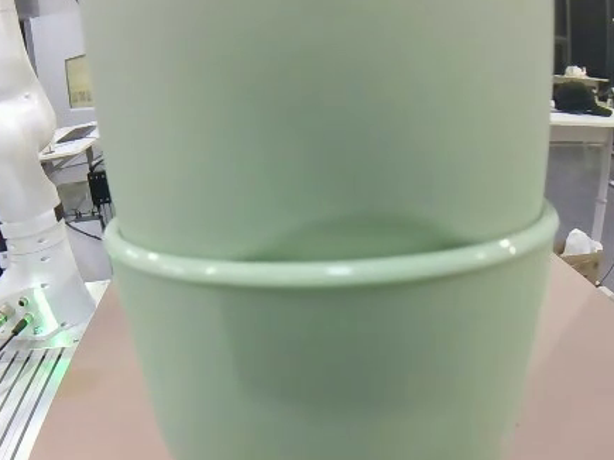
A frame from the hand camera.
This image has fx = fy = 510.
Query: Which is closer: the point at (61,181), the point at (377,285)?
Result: point at (377,285)
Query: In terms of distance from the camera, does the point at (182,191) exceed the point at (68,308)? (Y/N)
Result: N
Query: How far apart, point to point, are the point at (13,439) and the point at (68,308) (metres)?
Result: 0.278
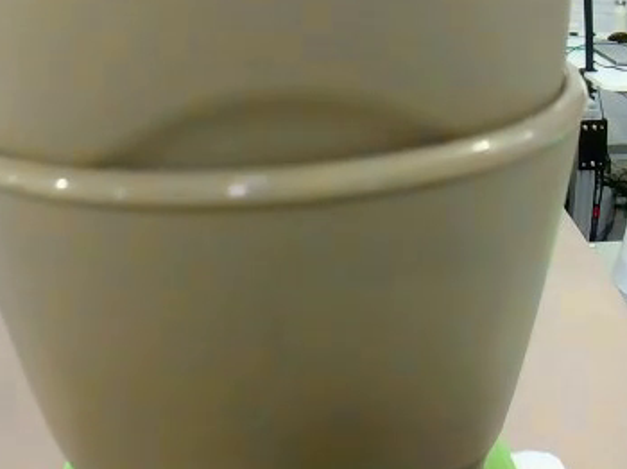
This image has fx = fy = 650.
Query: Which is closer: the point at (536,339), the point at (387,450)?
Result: point at (387,450)
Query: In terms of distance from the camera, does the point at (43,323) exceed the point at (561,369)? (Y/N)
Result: N
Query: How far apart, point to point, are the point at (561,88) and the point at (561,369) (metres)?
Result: 0.427
